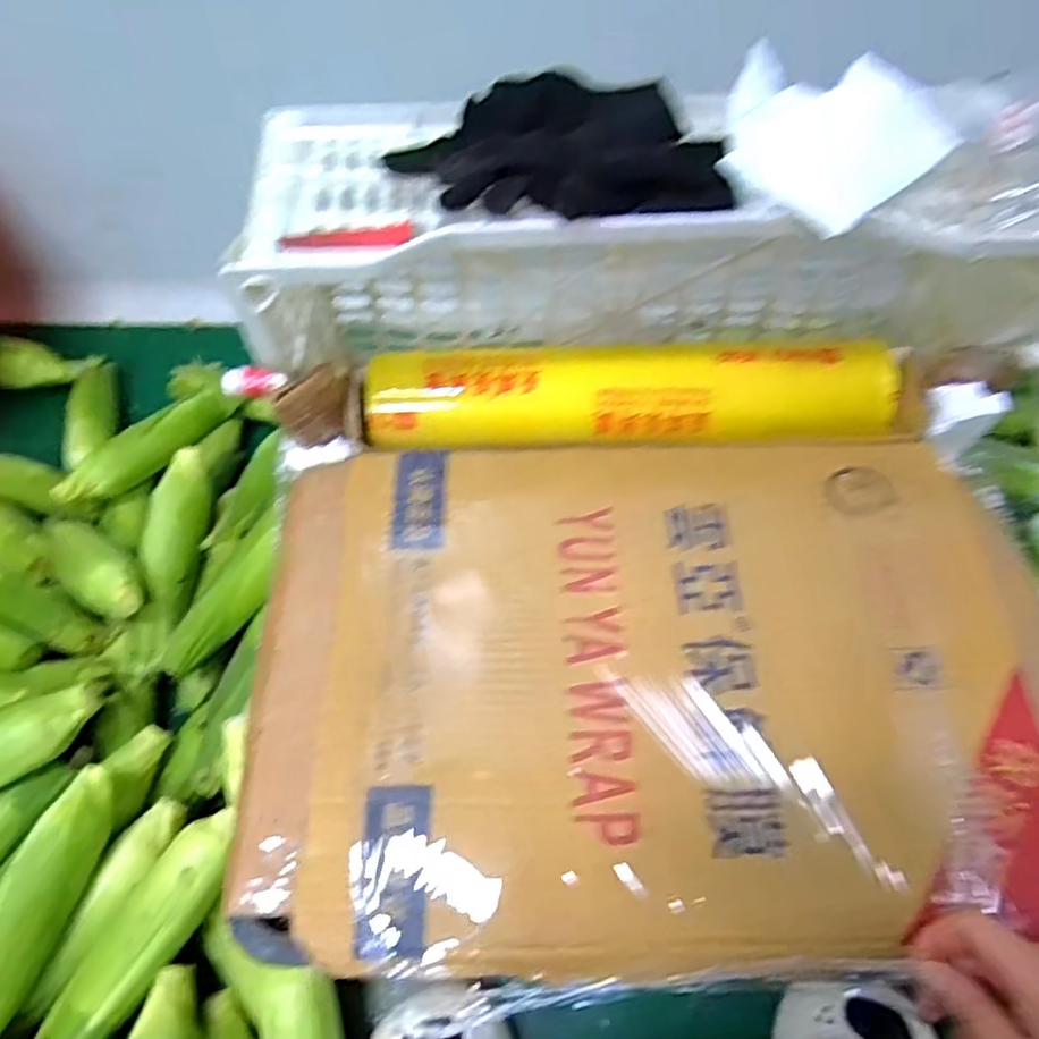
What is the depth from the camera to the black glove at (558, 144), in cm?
45.9
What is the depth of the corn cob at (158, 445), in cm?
79.7
